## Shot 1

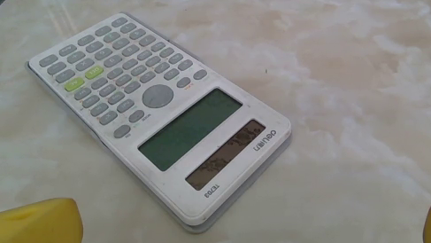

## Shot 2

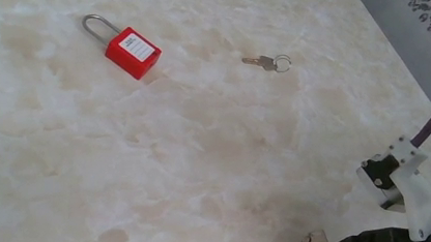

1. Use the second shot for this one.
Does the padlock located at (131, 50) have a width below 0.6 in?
no
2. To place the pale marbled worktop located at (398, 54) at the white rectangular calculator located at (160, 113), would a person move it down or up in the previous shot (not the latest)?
down
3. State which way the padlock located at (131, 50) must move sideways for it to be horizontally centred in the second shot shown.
right
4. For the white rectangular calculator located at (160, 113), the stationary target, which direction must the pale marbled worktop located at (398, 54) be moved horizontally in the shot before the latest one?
left
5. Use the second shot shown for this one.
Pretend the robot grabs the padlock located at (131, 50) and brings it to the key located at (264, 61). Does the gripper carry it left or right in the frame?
right
